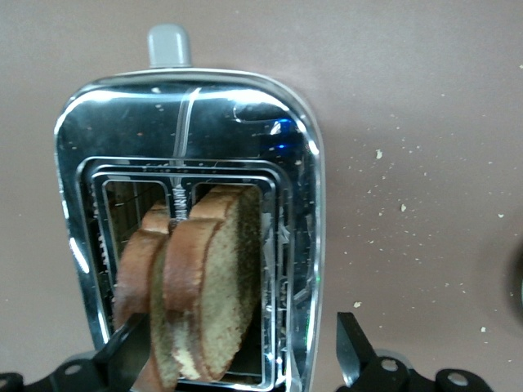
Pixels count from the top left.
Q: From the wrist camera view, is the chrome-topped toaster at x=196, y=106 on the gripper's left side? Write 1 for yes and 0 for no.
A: 1
